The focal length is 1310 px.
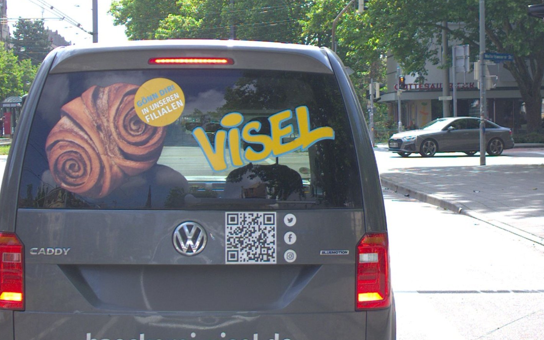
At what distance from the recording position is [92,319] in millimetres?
4997

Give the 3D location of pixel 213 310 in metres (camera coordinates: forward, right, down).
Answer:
(5.13, -0.23, 0.55)

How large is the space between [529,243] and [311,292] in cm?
1085

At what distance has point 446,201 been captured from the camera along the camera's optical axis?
22.9 metres

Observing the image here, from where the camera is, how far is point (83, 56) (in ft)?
17.4

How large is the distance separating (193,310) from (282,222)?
1.62 ft

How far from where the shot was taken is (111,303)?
501 cm

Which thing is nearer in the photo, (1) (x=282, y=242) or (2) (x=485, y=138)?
(1) (x=282, y=242)

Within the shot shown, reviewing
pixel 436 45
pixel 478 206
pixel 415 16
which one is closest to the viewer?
pixel 478 206

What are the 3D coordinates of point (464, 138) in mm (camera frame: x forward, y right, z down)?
(46529, 6823, -1112)

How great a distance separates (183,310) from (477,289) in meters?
6.98

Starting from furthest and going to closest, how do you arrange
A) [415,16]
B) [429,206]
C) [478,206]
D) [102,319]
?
1. [415,16]
2. [429,206]
3. [478,206]
4. [102,319]

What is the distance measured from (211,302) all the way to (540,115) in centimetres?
7412

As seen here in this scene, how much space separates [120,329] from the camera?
16.3 ft

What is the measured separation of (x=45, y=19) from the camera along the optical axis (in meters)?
57.8

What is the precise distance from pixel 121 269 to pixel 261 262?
536 millimetres

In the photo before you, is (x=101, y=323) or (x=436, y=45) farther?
(x=436, y=45)

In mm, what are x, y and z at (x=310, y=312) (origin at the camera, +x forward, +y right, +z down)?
(5050, 148, 544)

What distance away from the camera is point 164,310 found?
5132mm

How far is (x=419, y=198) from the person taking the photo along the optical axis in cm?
2531

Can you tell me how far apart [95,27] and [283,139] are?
52339 mm

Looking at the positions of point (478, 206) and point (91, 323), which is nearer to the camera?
point (91, 323)

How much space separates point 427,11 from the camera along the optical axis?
2760 inches
